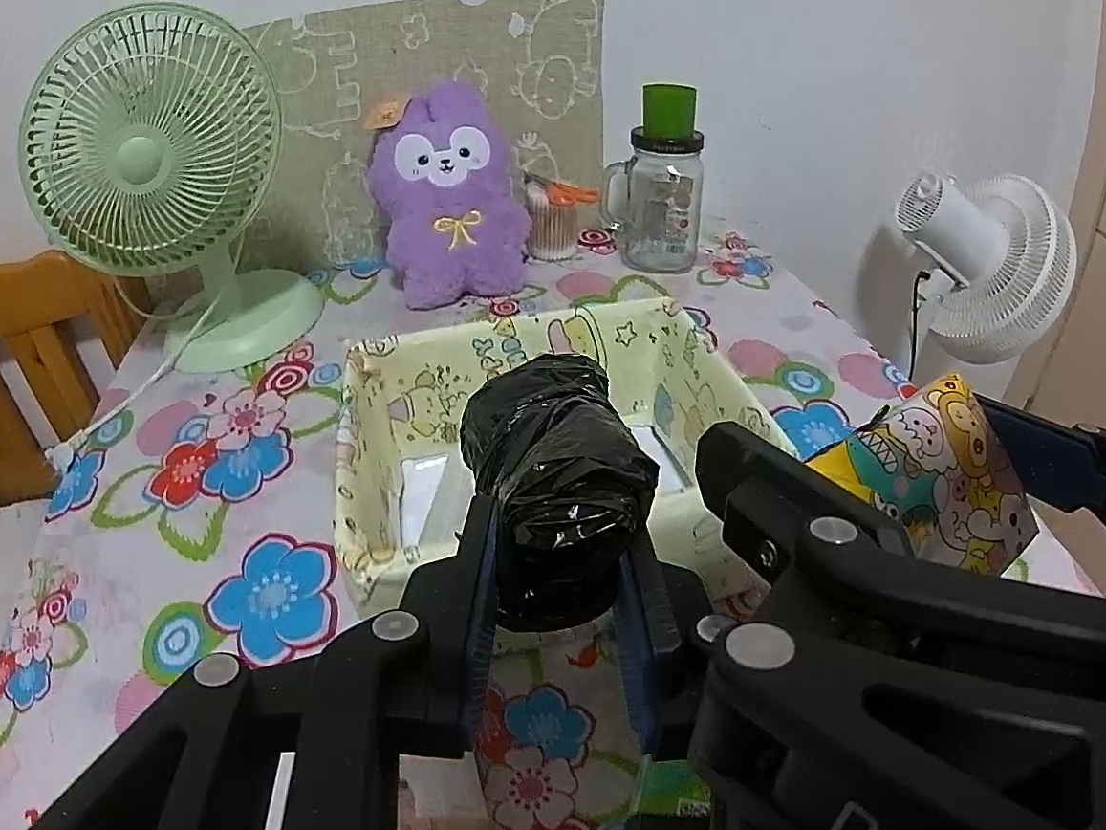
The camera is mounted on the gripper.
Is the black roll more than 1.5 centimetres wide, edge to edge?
Yes
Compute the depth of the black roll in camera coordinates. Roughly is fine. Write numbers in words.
Eleven centimetres
